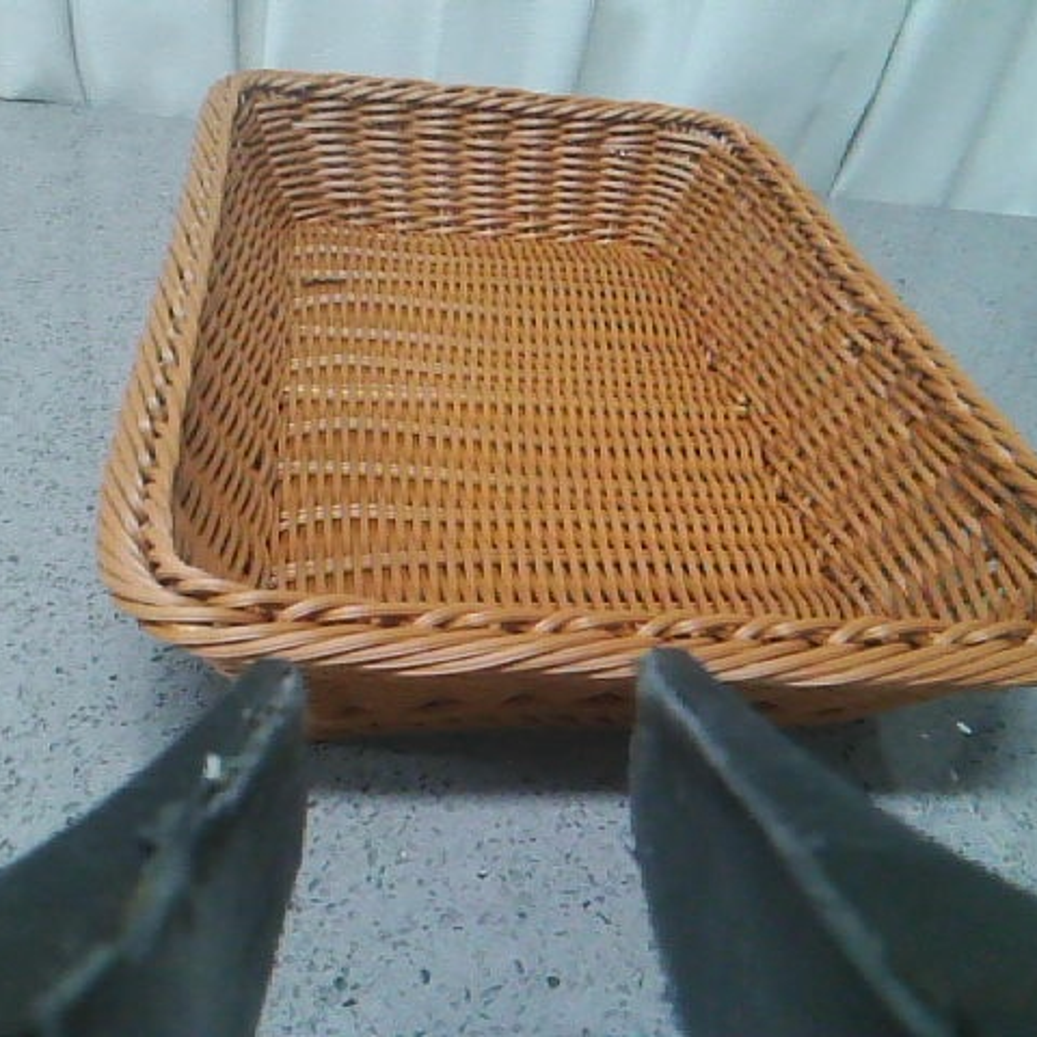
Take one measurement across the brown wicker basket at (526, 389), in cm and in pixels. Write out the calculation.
Actual size ≈ 24.5 cm
Edges: (126, 403), (986, 403)
Size in the image = 986 - 126 = 860 px
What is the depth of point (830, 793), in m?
0.082
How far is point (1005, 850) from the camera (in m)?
0.277
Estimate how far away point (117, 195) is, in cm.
49.8
